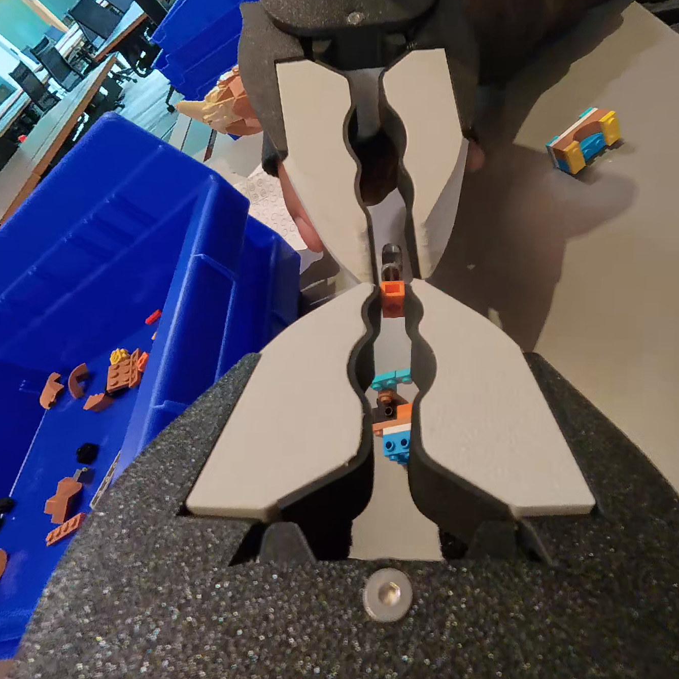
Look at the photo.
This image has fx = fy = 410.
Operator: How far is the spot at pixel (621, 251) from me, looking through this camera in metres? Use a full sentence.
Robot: The estimated depth of the spot at pixel (621, 251) from the camera is 0.180 m.
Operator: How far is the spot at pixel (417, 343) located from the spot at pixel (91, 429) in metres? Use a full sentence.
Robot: The spot at pixel (417, 343) and the spot at pixel (91, 429) sit about 0.294 m from each other.
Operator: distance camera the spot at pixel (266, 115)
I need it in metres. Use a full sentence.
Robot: The spot at pixel (266, 115) lies at roughly 0.151 m from the camera.
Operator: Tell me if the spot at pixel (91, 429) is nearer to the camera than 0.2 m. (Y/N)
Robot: N
